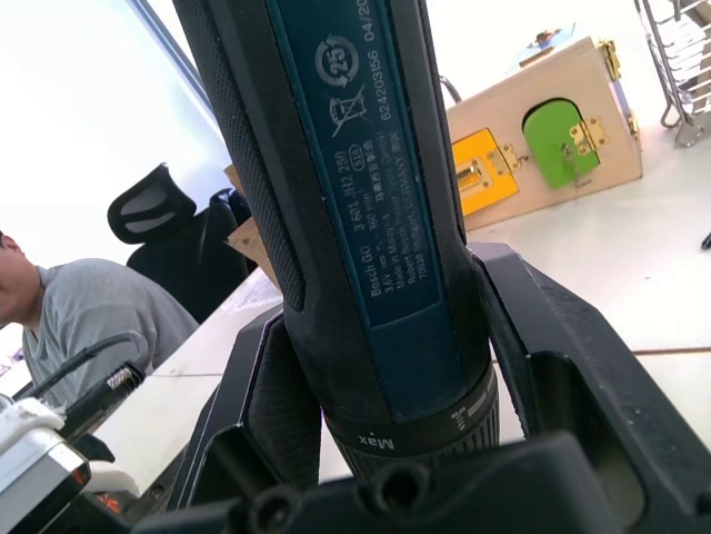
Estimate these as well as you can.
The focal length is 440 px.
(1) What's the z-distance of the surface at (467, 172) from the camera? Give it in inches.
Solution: 14.9 inches
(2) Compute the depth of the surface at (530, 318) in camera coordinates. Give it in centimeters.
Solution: 6.1 centimeters
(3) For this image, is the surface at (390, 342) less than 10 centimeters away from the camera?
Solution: yes
